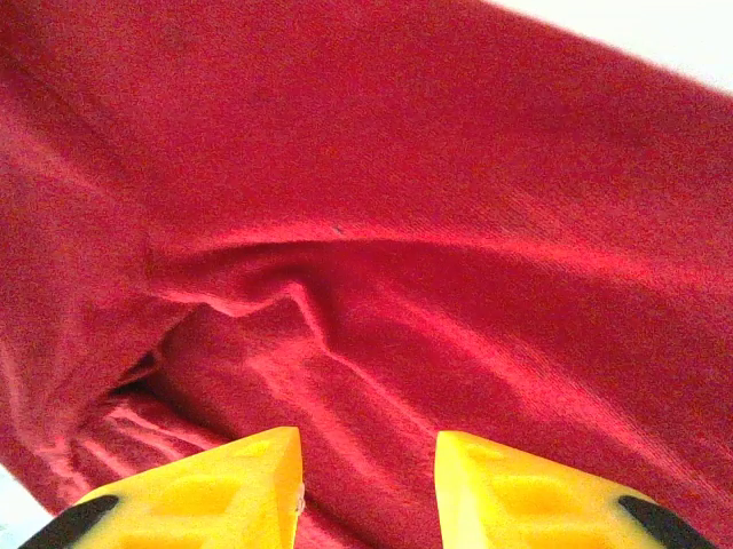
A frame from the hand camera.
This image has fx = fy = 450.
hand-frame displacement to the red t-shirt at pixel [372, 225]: right 0 centimeters, then up 3 centimeters, then forward 5 centimeters
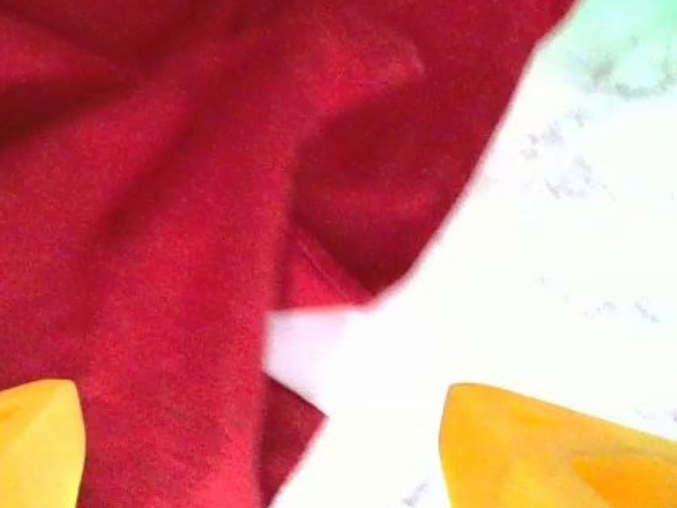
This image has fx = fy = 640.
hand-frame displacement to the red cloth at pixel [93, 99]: left 5 centimeters, then up 1 centimeter, then forward 12 centimeters
